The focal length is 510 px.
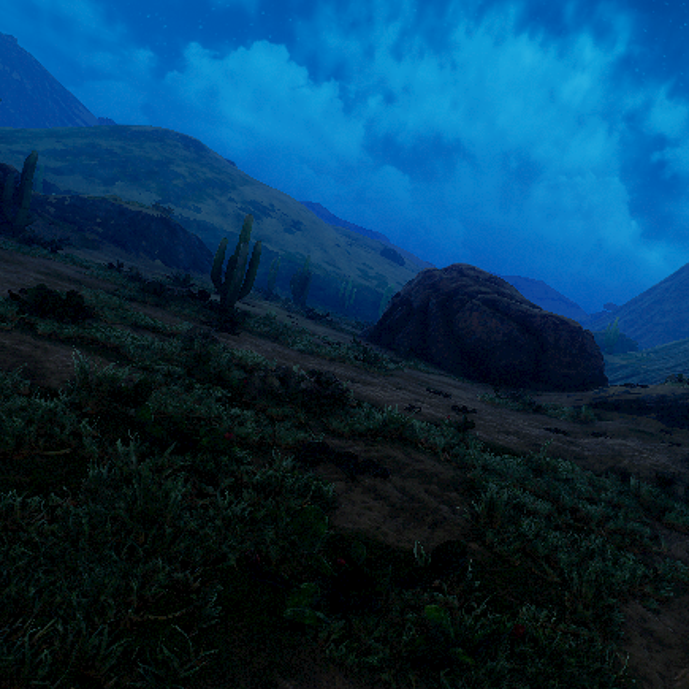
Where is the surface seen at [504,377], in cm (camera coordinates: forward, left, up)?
(1858, -608, -129)

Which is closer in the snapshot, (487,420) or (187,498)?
(187,498)

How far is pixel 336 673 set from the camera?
2.12 meters

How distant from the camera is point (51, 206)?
34.1m

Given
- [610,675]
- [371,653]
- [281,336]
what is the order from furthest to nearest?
[281,336] > [610,675] > [371,653]

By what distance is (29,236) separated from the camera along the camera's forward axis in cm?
2092

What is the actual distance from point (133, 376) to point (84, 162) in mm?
73297

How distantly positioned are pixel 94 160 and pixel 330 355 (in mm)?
69492

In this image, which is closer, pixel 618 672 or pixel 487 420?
pixel 618 672

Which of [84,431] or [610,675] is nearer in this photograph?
[610,675]

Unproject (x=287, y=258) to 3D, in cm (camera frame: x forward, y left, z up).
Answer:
(6433, 655, 997)

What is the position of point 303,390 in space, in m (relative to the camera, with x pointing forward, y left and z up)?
(7.00, 0.54, -0.66)

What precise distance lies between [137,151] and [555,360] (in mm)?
73307

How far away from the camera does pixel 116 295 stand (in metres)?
13.3

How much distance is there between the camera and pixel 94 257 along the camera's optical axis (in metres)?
25.8

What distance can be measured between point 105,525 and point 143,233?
34.3 metres

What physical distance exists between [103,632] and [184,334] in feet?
24.9

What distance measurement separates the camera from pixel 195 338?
846 cm

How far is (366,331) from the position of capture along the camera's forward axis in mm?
24948

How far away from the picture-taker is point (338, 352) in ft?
44.4

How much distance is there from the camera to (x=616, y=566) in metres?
3.80

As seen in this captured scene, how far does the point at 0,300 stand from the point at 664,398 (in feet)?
52.7

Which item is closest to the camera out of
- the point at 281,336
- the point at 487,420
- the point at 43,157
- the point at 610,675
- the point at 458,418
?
the point at 610,675
